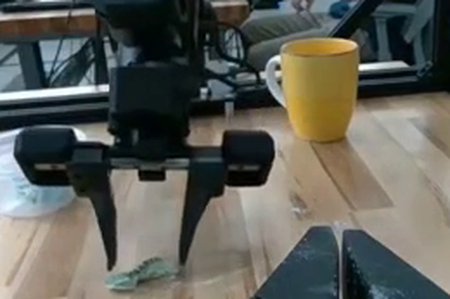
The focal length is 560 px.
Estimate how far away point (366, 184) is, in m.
0.54
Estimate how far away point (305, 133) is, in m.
0.64
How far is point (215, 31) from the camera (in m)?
0.76
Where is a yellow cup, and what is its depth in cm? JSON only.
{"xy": [317, 61], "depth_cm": 58.8}
